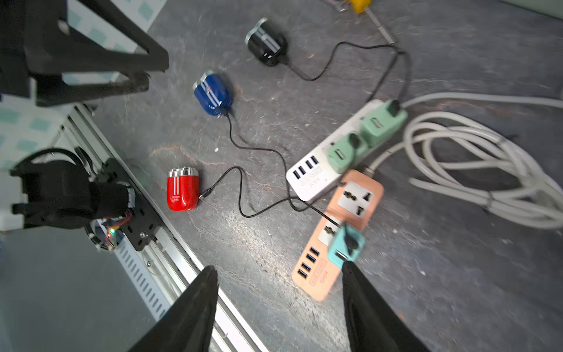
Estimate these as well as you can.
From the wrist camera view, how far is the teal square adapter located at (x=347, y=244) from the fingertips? 13.4 centimeters
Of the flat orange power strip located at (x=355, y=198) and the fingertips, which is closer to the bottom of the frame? The fingertips
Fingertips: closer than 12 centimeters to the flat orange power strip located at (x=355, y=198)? No
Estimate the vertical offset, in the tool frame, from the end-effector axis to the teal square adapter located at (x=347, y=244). Down 6.8 centimeters
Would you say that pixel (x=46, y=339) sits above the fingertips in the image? No
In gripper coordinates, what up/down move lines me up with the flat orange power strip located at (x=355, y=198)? Down 5.5 centimeters
